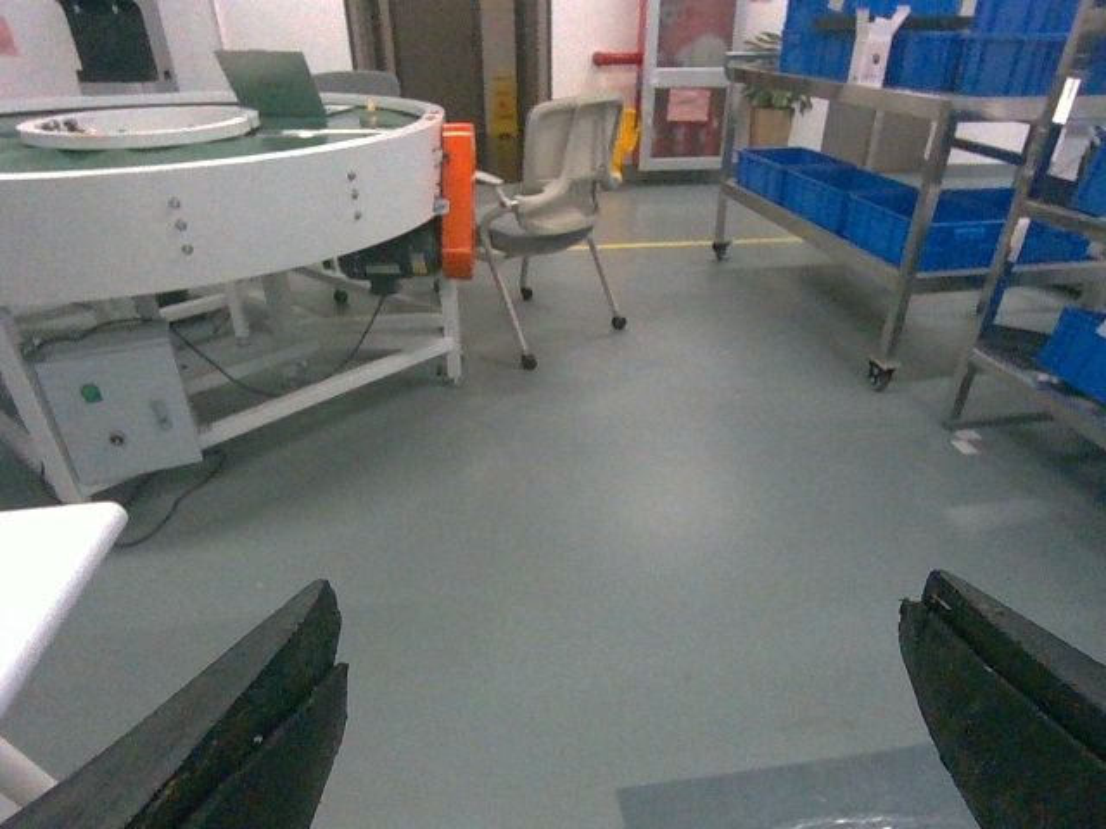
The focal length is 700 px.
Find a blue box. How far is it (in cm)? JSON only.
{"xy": [1074, 353], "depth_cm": 179.6}
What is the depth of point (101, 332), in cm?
152.1
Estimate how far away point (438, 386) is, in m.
2.345
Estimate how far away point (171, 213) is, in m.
1.342
